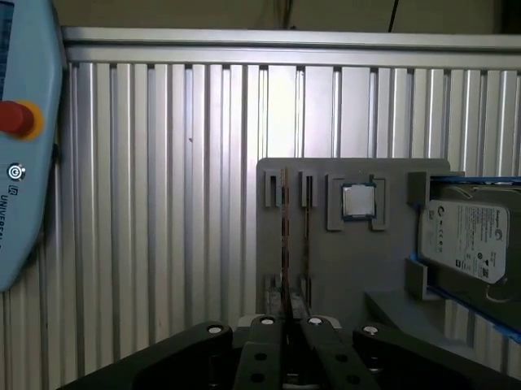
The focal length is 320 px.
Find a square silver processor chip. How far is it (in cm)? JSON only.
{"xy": [356, 195], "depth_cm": 32.8}
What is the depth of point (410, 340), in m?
0.10
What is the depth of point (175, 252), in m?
0.35
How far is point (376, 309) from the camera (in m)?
0.32
